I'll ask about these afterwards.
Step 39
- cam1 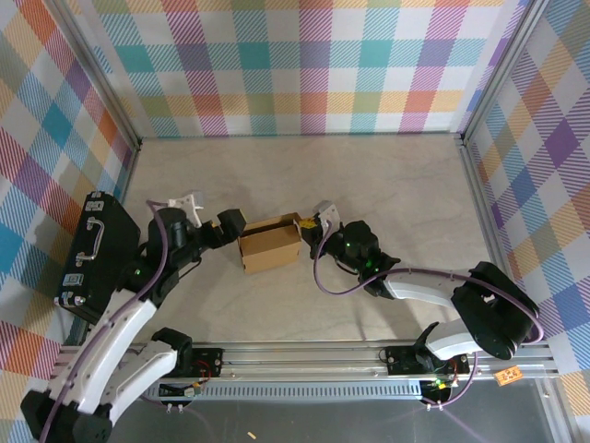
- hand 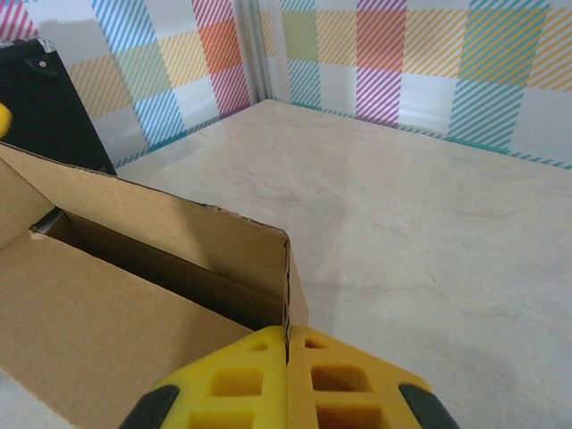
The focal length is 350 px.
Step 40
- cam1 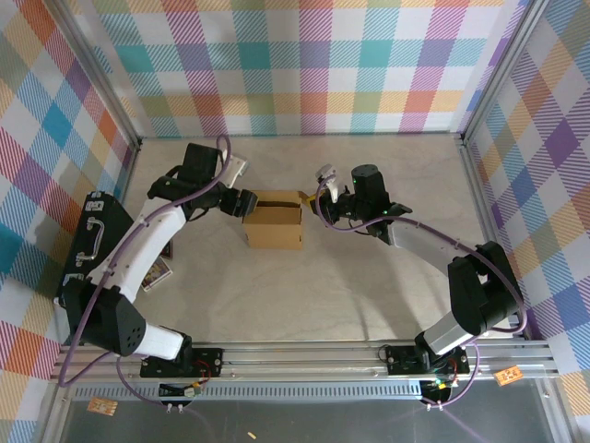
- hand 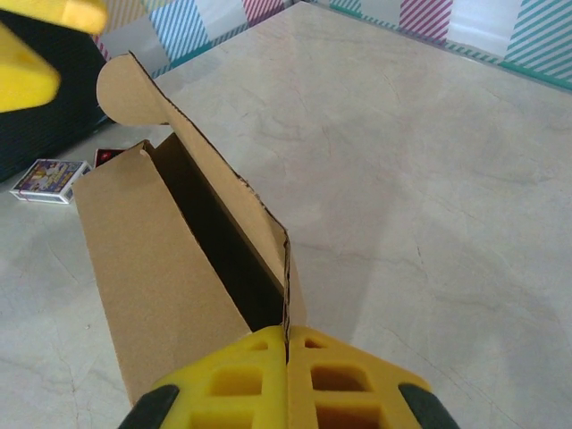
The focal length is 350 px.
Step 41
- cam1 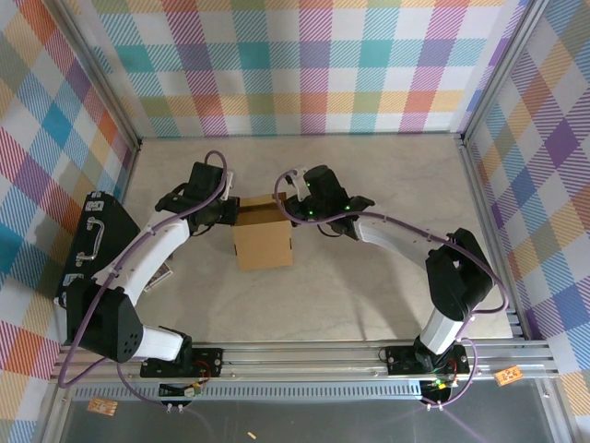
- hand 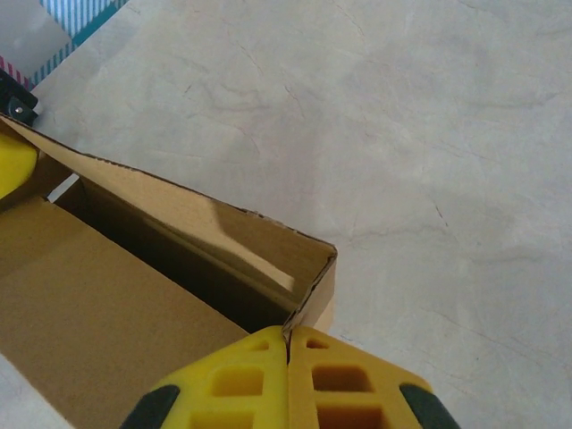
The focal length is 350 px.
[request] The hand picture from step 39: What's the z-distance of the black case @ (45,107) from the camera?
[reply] Roughly 0.430m.
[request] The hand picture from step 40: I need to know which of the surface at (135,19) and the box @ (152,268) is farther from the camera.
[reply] The surface at (135,19).
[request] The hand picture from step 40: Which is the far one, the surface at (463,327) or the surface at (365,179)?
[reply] The surface at (365,179).
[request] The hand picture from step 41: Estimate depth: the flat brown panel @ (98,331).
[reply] Roughly 0.126m.
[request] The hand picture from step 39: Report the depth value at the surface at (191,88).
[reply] Roughly 0.705m.
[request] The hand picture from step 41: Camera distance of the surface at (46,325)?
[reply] Roughly 0.127m.
